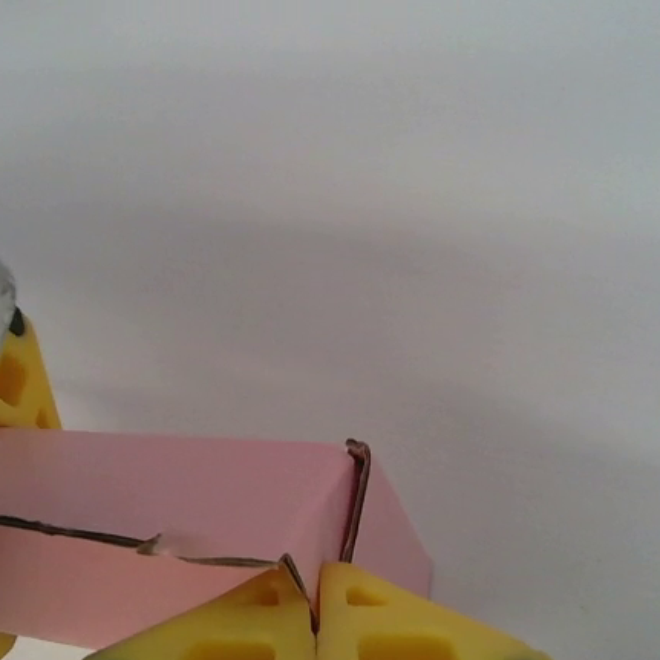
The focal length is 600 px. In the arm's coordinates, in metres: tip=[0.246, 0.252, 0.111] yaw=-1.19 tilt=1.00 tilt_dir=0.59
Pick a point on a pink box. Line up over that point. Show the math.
Pink box: pixel (236, 506)
Going straight down, the gripper lands at: (318, 593)
Error right in the picture ≈ -0.009 m
Error up in the picture ≈ 0.011 m
Picture right, in the arm's axes = (cos(yaw), sin(yaw)) = (cos(-1.19), sin(-1.19)) = (0.372, -0.928)
Picture up, in the arm's axes = (-sin(yaw), cos(yaw)) = (0.928, 0.372)
Move = error right × picture right + error up × picture up = -0.009 × (0.372, -0.928) + 0.011 × (0.928, 0.372) = (0.007, 0.012) m
Target = tip + move = (0.246, 0.252) + (0.007, 0.012) = (0.253, 0.264) m
Length of the move = √(0.007² + 0.012²) = 0.014 m
Lined up before the move (within 0.02 m)? 0.014 < 0.02, so yes
